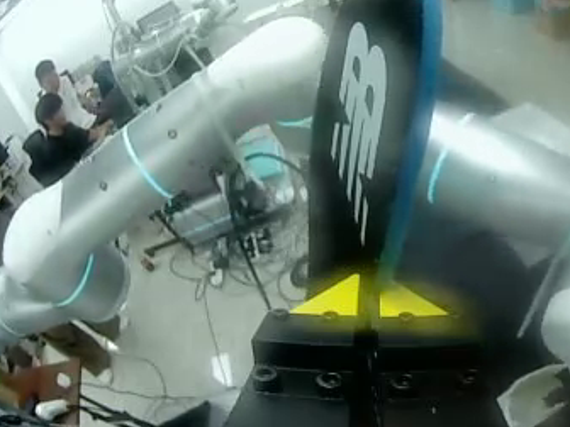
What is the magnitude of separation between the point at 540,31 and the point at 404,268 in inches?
125.58

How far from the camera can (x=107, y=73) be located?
140.39 inches

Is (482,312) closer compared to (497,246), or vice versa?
(482,312)

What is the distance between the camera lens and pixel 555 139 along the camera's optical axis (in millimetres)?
645

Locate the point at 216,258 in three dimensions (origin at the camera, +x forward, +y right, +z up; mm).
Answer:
(2168, -426, -280)

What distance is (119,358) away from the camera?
2.009m

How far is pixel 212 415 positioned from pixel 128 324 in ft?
4.172

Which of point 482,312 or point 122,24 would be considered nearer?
point 482,312

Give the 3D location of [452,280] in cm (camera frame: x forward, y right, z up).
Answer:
(68.0, 33.6, -15.1)

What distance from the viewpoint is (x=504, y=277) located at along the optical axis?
0.622 m

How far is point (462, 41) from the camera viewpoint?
2842 millimetres

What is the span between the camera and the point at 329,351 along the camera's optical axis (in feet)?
0.268

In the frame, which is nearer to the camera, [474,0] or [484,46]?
[484,46]

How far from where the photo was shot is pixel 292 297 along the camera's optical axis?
1794 mm

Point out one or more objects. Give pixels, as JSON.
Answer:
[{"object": "black insole", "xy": [372, 117]}]

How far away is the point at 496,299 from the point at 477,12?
3878 millimetres

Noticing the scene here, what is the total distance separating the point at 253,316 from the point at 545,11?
3.276m

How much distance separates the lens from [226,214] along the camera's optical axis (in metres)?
2.157
